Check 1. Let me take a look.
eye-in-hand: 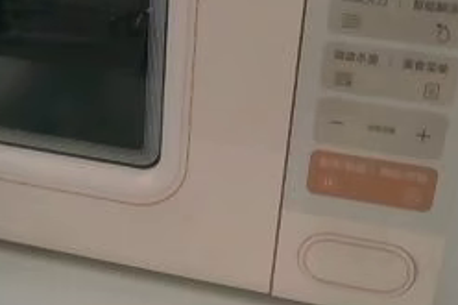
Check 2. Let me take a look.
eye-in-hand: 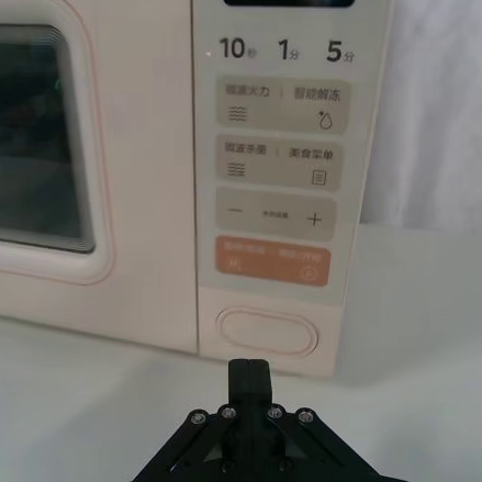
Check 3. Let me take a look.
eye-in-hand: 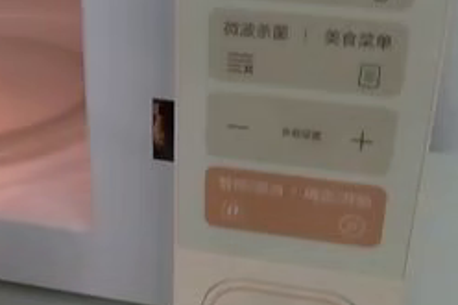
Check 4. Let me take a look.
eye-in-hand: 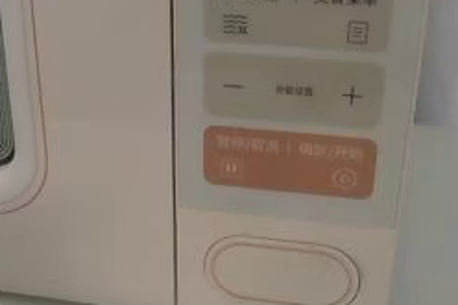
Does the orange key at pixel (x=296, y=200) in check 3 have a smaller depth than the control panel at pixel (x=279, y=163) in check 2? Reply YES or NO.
NO.
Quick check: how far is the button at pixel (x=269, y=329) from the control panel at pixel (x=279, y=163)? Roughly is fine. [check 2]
0.10 meters.
